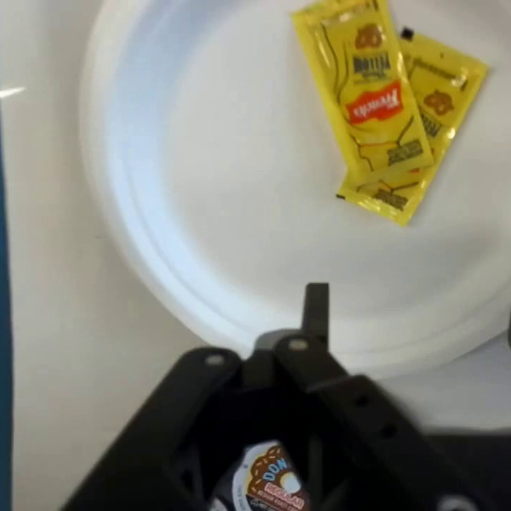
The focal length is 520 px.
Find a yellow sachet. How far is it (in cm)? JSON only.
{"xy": [344, 27], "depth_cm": 21.0}
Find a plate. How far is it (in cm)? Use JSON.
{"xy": [215, 162], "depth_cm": 25.1}
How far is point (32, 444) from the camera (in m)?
0.37
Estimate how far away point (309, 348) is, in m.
0.12
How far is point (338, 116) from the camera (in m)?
0.23
